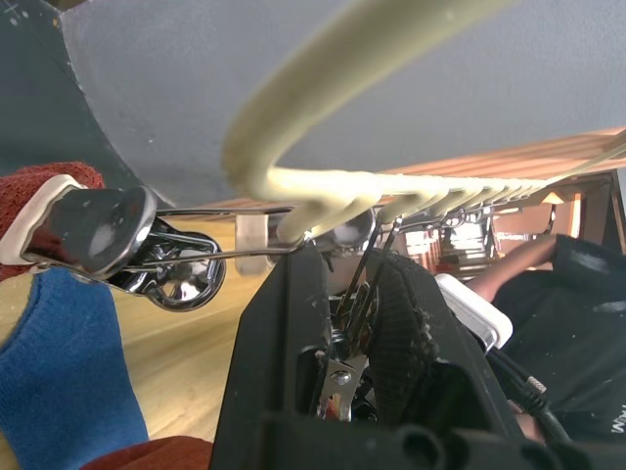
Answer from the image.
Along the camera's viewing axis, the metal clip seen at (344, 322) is 0.093 meters out.
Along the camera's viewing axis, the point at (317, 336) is 0.064 meters out.
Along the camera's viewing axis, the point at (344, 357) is 0.096 meters out.
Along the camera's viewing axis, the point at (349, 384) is 0.098 meters out.
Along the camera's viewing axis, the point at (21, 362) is 0.251 meters out.
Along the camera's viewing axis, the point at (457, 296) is 0.175 meters out.
